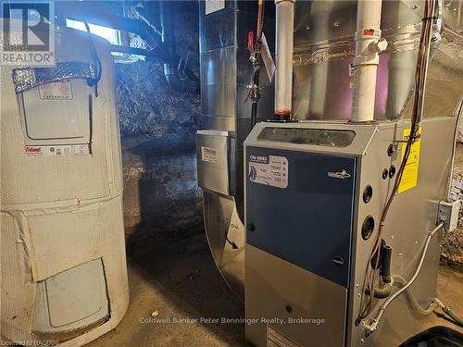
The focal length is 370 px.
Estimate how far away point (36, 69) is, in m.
1.35
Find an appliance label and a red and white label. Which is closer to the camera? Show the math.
Appliance label: pixel (410, 163), depth ≈ 126.1 cm
Red and white label: pixel (57, 150), depth ≈ 143.2 cm
Compare the depths: 126.1 < 143.2
Answer: appliance label
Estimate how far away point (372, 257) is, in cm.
116.8
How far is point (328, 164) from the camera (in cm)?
112.9
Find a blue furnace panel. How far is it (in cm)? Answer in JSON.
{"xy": [302, 210], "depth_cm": 122.4}
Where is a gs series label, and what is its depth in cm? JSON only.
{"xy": [269, 170], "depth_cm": 130.8}
